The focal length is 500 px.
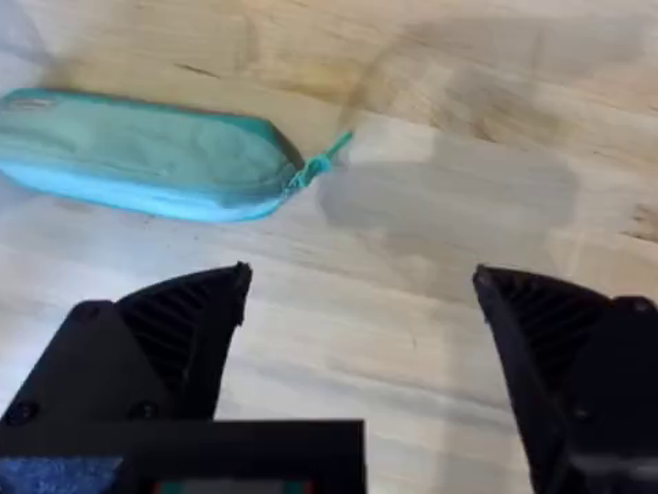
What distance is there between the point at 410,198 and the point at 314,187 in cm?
7.8

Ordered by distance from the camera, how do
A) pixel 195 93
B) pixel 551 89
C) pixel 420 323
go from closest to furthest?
pixel 551 89
pixel 195 93
pixel 420 323

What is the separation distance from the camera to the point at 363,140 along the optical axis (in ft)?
1.28

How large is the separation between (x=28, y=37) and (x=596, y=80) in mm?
433

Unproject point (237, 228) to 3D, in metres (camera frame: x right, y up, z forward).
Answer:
(-0.076, 0.016, 0.424)

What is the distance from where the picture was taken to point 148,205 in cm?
36.3

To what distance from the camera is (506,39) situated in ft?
1.17

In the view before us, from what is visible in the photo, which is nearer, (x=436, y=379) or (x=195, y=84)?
(x=195, y=84)

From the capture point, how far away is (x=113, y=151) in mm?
356

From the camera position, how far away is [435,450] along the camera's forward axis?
466mm

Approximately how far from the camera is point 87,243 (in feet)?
1.46

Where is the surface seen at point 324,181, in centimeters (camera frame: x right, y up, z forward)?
(-0.4, 5.3, 40.4)

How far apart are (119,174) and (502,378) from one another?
13.70 inches

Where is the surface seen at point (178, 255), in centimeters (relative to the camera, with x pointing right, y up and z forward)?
(-12.8, -0.7, 43.8)

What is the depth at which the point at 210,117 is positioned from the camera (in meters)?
0.37

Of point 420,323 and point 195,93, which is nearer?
point 195,93

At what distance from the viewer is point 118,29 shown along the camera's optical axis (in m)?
0.39

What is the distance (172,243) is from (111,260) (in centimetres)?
5.8

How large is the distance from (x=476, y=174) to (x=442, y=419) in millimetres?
225

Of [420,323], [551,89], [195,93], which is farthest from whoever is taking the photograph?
[420,323]

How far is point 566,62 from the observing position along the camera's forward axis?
357 millimetres

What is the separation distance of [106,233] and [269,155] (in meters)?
0.17

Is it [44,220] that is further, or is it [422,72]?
[44,220]
